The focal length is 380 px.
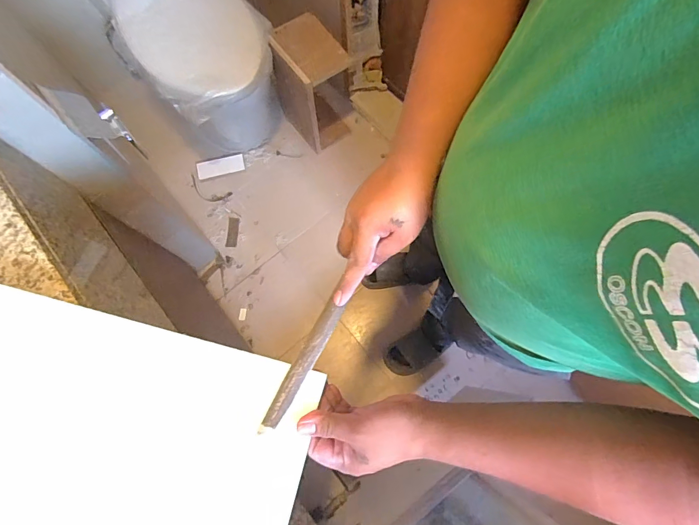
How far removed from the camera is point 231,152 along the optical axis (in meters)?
1.526

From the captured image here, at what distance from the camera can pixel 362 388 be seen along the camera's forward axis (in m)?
1.263

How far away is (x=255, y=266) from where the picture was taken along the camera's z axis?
4.558 feet

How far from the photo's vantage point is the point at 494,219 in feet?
0.910

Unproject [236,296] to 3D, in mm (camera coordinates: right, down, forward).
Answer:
(-402, 122, 1350)

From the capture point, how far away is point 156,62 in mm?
1107

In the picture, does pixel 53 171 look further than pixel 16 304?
Yes

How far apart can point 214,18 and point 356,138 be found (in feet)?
2.067

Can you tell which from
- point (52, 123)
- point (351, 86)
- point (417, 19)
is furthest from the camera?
point (351, 86)

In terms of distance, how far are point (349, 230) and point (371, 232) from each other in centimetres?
3.2

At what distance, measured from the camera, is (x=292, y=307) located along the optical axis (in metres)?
1.378

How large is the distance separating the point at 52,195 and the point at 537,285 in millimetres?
757

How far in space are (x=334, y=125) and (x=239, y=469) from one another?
4.431ft

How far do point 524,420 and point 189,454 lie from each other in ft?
1.077

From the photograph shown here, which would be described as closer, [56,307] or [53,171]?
[56,307]

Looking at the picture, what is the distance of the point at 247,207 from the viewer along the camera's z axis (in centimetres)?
145.7

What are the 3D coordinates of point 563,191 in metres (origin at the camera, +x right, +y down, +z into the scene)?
(0.124, -0.041, 0.219)

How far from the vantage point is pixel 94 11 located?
4.615ft

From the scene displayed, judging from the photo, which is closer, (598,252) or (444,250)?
(598,252)

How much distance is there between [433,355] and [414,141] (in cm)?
100.0

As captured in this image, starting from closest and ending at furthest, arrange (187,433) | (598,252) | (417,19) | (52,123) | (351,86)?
(598,252) → (187,433) → (52,123) → (417,19) → (351,86)

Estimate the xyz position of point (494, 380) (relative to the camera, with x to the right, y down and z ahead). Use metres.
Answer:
(0.463, 0.377, 1.211)

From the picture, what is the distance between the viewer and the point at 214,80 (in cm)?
114.4
